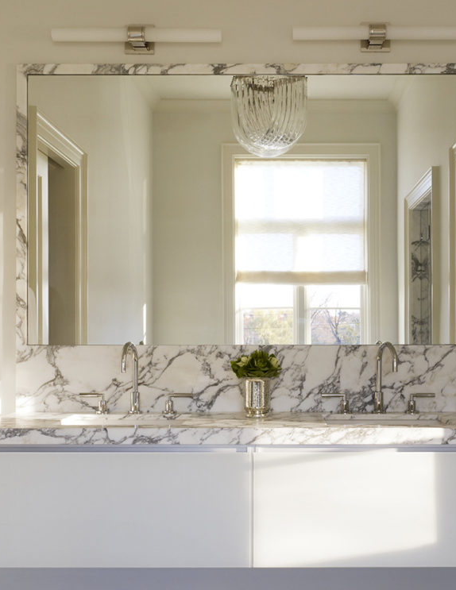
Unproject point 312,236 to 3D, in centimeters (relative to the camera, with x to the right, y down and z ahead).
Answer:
(33, -23, 290)

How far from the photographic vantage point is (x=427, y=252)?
2.85 meters

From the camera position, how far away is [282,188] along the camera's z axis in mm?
2914

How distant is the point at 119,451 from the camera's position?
2.37 metres

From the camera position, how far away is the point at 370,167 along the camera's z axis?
2.88 metres

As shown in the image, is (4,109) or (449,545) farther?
(4,109)

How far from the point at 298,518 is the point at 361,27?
1.80 meters

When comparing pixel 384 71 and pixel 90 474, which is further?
pixel 384 71

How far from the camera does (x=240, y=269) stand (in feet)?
9.51

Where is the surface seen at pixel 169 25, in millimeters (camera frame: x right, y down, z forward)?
(-220, -1020, 2914)

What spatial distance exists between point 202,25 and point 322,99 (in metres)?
0.53

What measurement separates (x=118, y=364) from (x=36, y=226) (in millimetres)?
614

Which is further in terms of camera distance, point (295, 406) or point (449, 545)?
point (295, 406)

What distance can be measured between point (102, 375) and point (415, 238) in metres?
1.31

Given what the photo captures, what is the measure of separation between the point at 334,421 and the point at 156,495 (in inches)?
27.9

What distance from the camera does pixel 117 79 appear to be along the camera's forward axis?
2.93 m

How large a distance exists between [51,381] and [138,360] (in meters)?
0.34

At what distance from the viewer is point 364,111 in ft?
9.47

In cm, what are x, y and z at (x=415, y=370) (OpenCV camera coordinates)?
(72, 29, 283)

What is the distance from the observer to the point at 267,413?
2737mm

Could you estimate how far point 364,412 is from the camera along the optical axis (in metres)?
2.81
